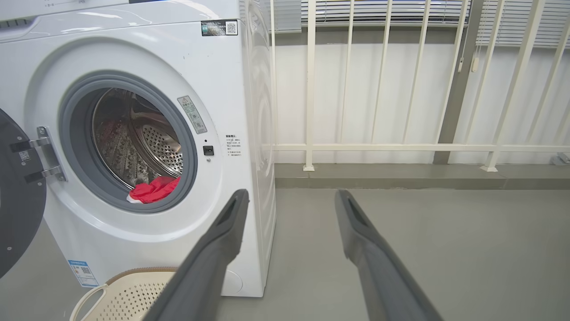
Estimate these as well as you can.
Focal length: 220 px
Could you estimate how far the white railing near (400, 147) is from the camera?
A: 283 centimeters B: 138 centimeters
B: 138 centimeters
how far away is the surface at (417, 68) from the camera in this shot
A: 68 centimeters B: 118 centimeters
B: 118 centimeters
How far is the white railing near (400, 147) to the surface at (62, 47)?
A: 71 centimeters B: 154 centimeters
B: 154 centimeters
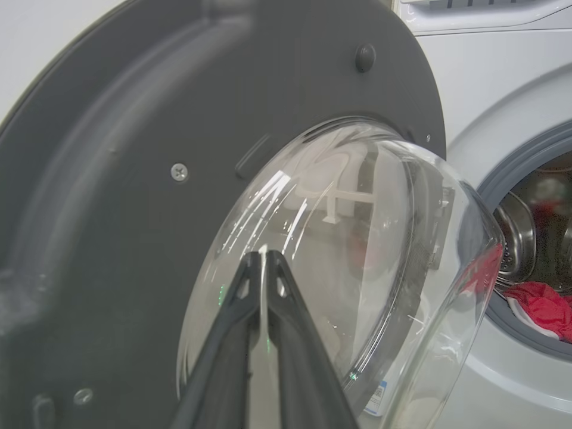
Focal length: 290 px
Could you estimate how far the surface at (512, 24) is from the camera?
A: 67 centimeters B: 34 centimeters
B: 34 centimeters
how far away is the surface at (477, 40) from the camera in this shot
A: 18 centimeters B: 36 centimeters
B: 36 centimeters
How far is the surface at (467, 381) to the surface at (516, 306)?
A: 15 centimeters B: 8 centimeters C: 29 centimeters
A: 15 centimeters
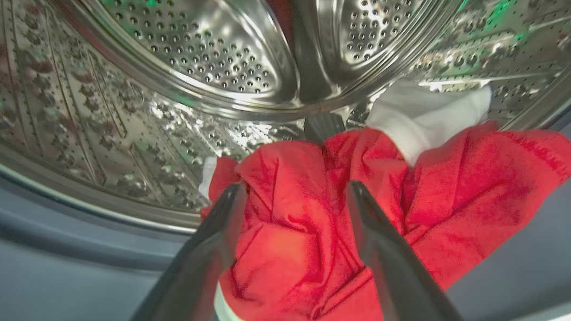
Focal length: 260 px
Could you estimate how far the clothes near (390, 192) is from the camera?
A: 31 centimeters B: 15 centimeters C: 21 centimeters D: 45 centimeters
B: 15 centimeters
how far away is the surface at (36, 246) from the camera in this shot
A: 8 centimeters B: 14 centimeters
B: 14 centimeters
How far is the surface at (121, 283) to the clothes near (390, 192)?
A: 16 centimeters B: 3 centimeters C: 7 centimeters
A: 16 centimeters
